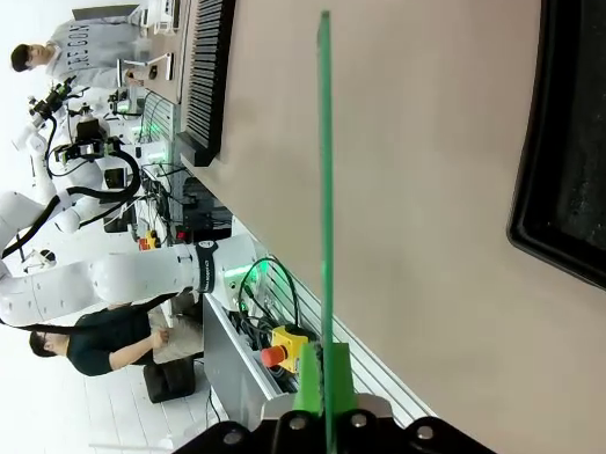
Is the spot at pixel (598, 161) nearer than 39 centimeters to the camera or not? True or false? True.
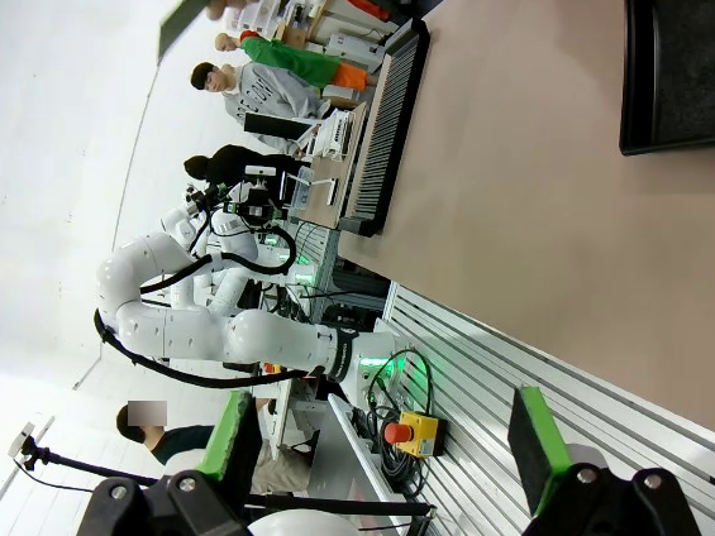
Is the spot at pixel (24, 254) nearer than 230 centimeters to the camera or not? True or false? False.
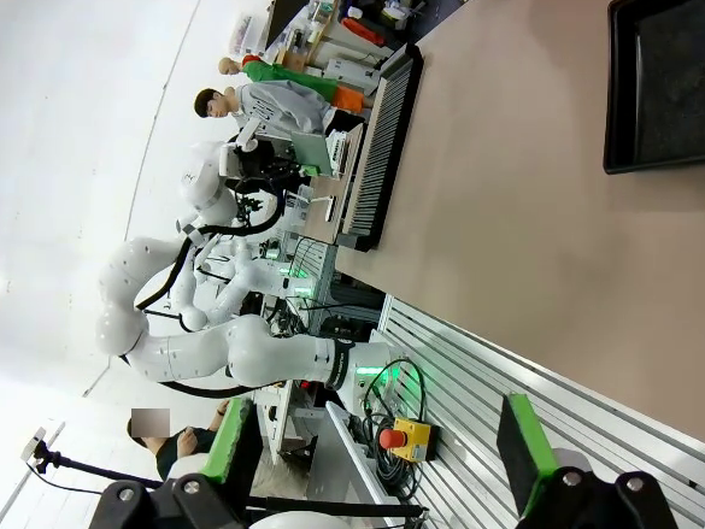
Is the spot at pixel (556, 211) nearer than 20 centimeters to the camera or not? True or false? False.
